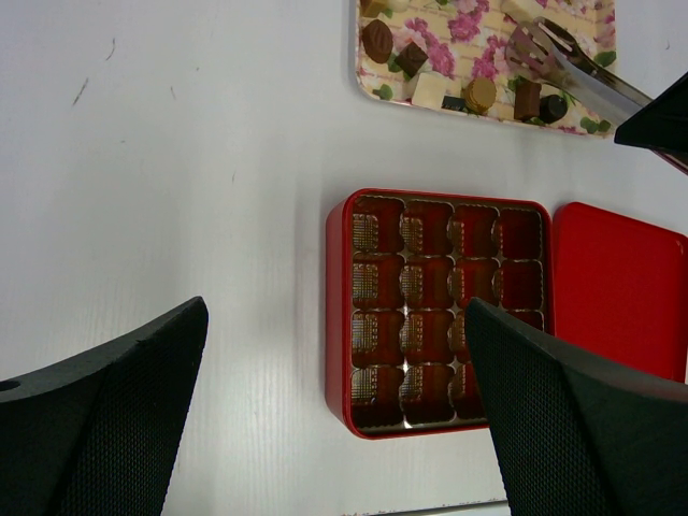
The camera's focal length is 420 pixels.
Would you be wrong to say the red lid is in neither the centre nor the right of the picture? Format: JSON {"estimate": "yes"}
With the camera's leftward direction counted as positive, is the sideways correction the gripper needs to line up with the red lid positive or negative? Format: JSON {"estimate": "negative"}
To push the floral tray at (x=462, y=34) off the nearer of the photo's left and right edges, which side of it do I poke, left or right? Format: JSON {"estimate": "left"}
If this image were displayed mirrored, would the part of the floral tray at (x=462, y=34) show up on the left or right half? Format: JSON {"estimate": "left"}
